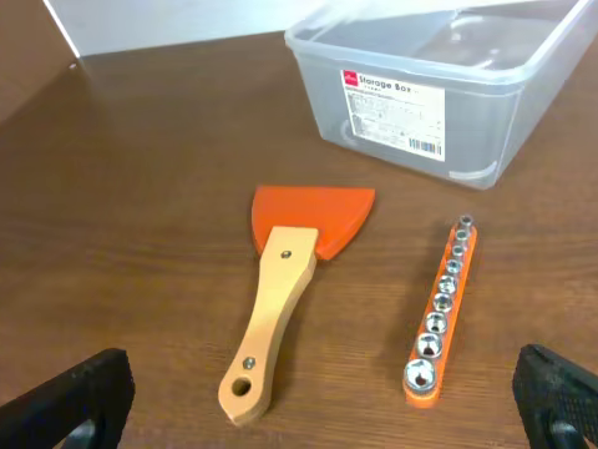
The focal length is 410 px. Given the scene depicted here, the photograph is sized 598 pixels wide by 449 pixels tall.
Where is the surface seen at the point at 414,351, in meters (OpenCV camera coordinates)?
(0.058, 0.064, 0.200)

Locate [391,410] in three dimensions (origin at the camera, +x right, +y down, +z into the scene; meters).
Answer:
(0.048, 0.096, 0.203)

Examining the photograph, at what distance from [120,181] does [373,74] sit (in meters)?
0.268

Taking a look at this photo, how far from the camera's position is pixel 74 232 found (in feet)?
1.201

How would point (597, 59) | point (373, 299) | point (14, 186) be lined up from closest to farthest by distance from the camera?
1. point (373, 299)
2. point (597, 59)
3. point (14, 186)

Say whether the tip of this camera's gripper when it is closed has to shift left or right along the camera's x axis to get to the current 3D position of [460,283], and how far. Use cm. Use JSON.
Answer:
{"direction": "right", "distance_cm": 8.8}

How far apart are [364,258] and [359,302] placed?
35 millimetres

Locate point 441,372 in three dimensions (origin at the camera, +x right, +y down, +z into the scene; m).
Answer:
(0.071, 0.073, 0.195)

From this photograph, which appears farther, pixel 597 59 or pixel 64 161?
pixel 64 161

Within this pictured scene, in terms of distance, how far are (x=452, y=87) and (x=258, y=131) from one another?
0.717ft

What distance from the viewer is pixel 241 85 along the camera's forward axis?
490 mm

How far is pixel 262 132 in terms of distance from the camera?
409mm

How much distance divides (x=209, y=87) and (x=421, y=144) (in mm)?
311

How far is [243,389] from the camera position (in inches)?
8.61

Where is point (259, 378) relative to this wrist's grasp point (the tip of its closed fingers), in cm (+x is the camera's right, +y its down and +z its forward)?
(-2.6, 4.7, 11.9)

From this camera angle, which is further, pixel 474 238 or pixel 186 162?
pixel 186 162

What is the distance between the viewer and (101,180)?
0.414 metres

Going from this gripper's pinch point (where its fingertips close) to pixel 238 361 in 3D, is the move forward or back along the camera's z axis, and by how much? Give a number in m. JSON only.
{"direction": "forward", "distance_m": 0.128}

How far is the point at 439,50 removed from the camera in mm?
443

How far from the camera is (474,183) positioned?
0.944ft

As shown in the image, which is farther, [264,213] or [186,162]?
[186,162]

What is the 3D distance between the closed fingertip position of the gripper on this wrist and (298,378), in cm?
14.2

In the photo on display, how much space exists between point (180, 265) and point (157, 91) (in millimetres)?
311

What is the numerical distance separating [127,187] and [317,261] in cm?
21.7

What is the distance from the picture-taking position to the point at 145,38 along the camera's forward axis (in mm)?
636

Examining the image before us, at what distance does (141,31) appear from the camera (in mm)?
629

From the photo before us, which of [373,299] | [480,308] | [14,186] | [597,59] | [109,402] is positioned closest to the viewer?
[109,402]
